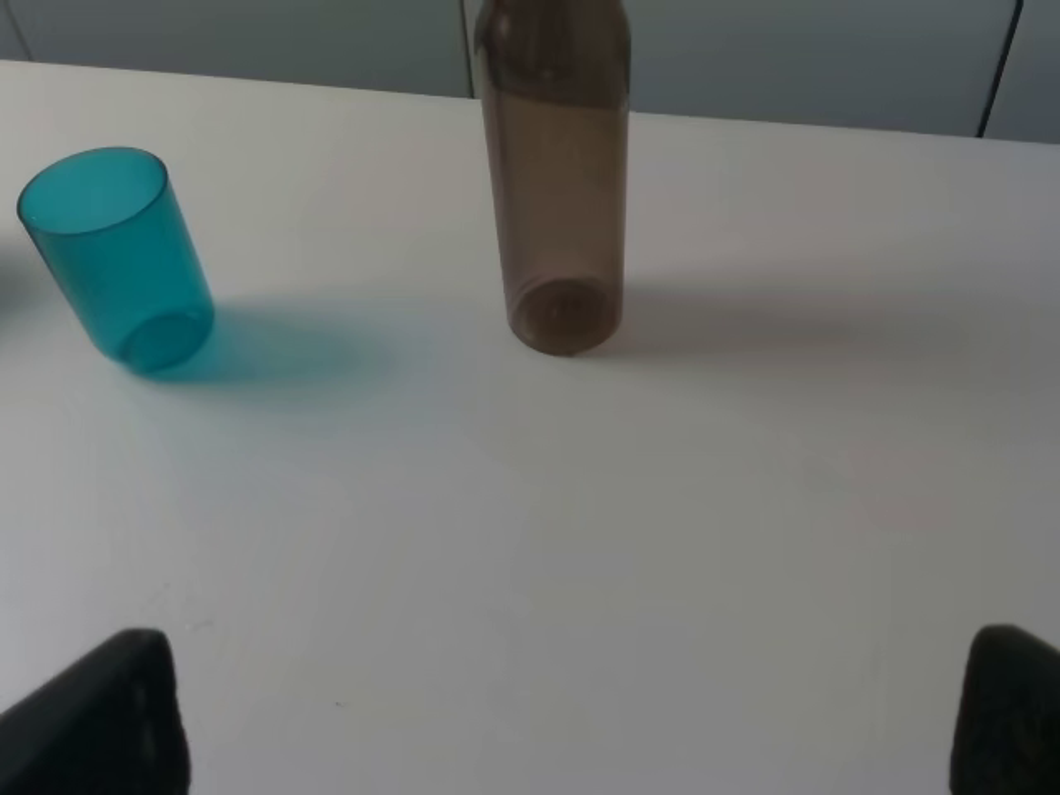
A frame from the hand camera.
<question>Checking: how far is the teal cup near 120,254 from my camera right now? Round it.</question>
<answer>around 46cm</answer>
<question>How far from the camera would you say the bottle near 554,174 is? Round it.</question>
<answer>around 43cm</answer>
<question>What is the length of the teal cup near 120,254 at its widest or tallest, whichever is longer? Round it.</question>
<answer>around 11cm</answer>
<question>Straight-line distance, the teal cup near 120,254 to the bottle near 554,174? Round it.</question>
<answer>around 20cm</answer>
